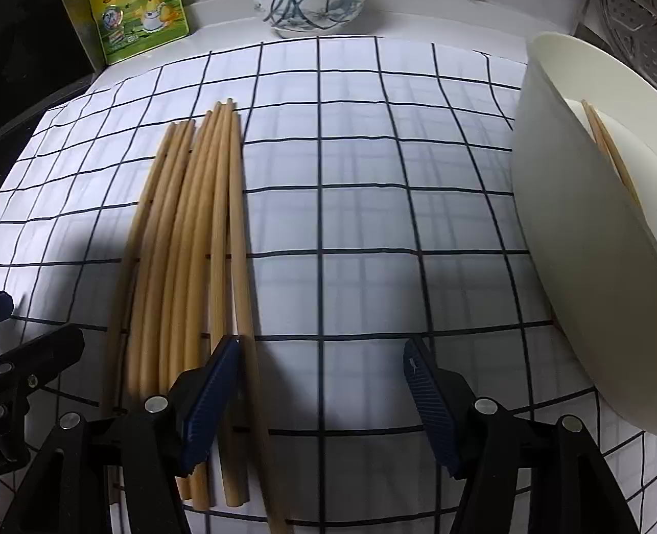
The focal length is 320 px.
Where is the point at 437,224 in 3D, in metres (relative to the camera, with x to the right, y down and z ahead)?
(0.054, -0.021, 0.148)

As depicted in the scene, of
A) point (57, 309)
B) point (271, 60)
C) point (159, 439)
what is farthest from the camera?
point (271, 60)

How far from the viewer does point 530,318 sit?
0.413 ft

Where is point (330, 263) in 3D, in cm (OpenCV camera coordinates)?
(0.1, -0.2, 14.0)

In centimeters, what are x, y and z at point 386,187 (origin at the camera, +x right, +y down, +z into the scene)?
(3.0, -4.1, 15.8)

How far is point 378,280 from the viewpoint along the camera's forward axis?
13.6 cm

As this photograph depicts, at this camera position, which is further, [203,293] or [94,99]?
[94,99]

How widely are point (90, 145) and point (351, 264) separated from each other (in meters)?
0.233

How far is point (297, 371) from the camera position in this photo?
0.391ft

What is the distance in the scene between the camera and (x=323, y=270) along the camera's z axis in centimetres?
13.8

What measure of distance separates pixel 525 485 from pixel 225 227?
7.39 inches

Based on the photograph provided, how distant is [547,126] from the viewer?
91 millimetres

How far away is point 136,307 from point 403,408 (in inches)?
5.00

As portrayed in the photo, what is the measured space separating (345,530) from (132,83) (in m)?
0.351

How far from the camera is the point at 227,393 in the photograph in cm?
9.8

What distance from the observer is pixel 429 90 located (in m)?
0.199

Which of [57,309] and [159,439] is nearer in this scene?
[159,439]

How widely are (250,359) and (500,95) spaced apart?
25.9 centimetres

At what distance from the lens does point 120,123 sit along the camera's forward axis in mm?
196

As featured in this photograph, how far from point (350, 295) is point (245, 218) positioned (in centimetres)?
6.5

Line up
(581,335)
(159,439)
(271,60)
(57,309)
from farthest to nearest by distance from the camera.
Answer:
(271,60), (57,309), (581,335), (159,439)

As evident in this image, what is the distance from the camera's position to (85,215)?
0.519 feet

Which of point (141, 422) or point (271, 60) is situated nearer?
point (141, 422)
